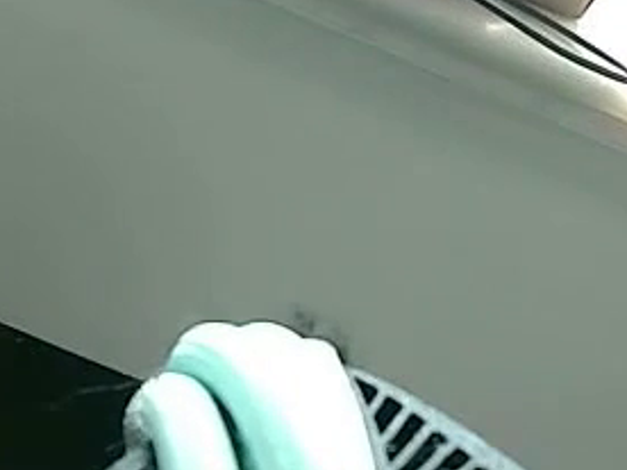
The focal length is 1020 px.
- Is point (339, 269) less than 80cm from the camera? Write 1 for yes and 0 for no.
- 1
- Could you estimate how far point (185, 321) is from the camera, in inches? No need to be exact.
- 20in.
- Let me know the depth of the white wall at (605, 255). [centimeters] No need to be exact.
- 44cm.
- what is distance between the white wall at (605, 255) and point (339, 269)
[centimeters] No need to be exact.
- 12cm.
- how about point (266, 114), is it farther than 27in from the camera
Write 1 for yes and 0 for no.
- 0
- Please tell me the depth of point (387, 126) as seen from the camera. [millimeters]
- 425mm.
